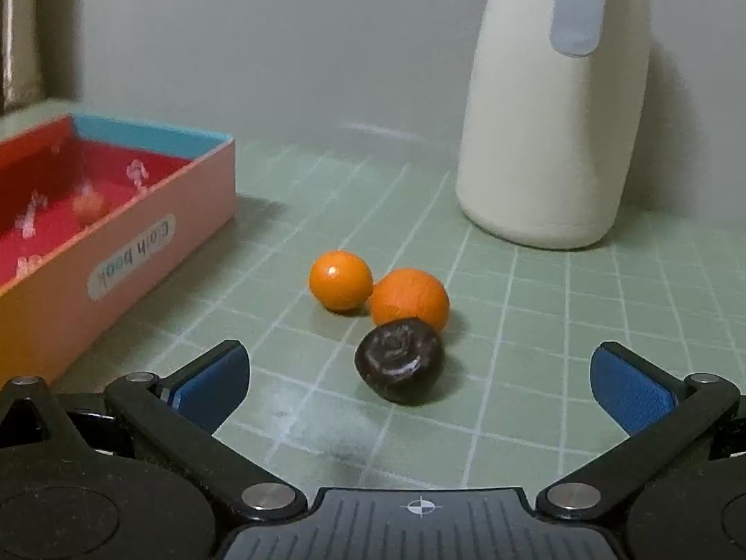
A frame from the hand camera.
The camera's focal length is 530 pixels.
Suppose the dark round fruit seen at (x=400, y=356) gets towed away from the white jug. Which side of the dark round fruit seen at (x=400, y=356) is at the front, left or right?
Left.
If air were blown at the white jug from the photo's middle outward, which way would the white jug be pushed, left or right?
Right.
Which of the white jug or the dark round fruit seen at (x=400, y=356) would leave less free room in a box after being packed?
The white jug.
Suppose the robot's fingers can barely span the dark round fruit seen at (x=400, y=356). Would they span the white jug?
No.
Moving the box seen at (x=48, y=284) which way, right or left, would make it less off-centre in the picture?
Right.
